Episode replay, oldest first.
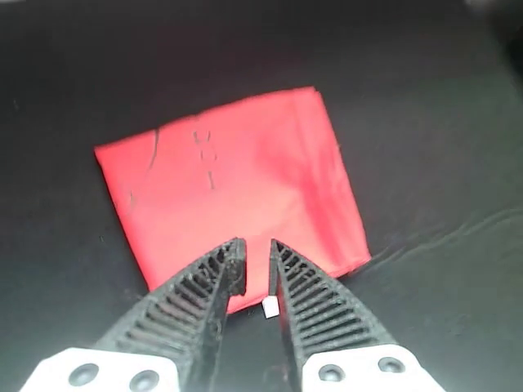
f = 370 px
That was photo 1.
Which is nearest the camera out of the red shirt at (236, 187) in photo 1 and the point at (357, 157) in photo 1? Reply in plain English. That's the red shirt at (236, 187) in photo 1.
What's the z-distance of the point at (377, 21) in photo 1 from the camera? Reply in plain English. It's roughly 354 millimeters from the lens.
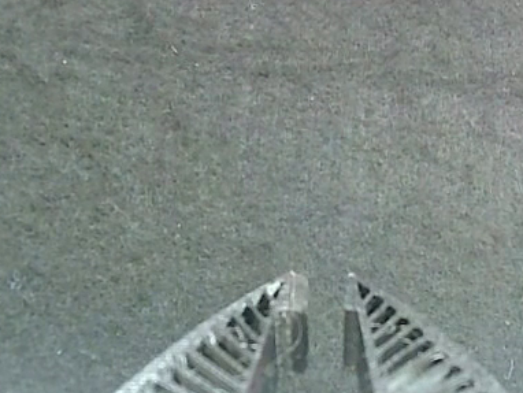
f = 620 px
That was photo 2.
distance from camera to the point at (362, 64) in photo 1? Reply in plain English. Depth: 341 millimeters.
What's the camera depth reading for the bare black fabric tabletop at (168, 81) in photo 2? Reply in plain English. It's 198 millimeters away.
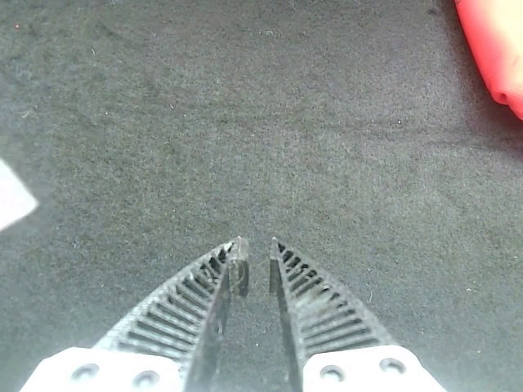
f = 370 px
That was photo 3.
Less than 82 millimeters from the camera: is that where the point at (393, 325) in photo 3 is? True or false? false
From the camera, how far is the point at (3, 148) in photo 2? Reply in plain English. It's 193 millimeters away.
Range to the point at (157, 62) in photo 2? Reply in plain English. It's about 201 millimeters away.
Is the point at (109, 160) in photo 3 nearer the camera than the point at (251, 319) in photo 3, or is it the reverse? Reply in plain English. The point at (251, 319) in photo 3.
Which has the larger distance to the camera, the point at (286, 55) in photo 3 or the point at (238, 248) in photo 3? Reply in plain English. I'd go with the point at (286, 55) in photo 3.
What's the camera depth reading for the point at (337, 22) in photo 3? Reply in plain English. The depth is 225 millimeters.
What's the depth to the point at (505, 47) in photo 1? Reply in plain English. 368 millimeters or so.
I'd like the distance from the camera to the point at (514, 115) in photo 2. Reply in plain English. Depth: 185 millimeters.
